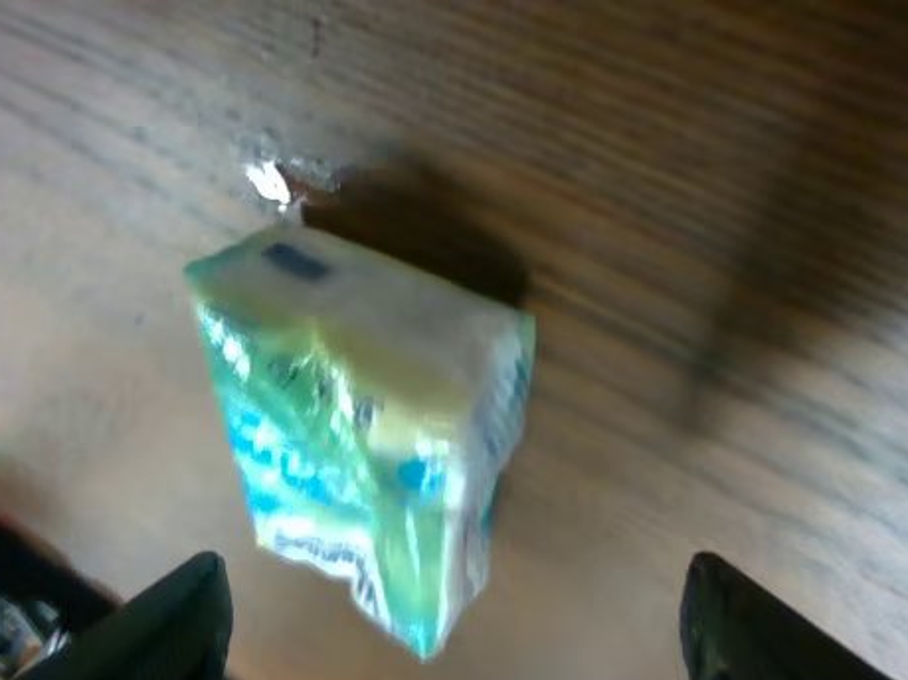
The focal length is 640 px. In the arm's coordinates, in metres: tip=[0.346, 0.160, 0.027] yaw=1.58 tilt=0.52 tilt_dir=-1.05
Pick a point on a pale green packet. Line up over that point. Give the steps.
Pale green packet: at (368, 362)
Spot straight below the gripper: (457, 565)
Offset right in the image ≈ -0.014 m
Offset up in the image ≈ 0.033 m
Image right, in the arm's axes = (cos(yaw), sin(yaw)) = (cos(1.58), sin(1.58)) = (-0.009, 1.000)
Image up, in the arm's axes = (-sin(yaw), cos(yaw)) = (-1.000, -0.009)
Move = offset right * image right + offset up * image up = -0.014 * (-0.009, 1.000) + 0.033 * (-1.000, -0.009) = (-0.033, -0.014) m
New position = tip + move = (0.346, 0.160) + (-0.033, -0.014) = (0.313, 0.146) m
Distance to move = sqrt((-0.033)^2 + (-0.014)^2) = 0.036 m
Lined up before moving (within 0.02 m)? 0.036 >= 0.02, so no
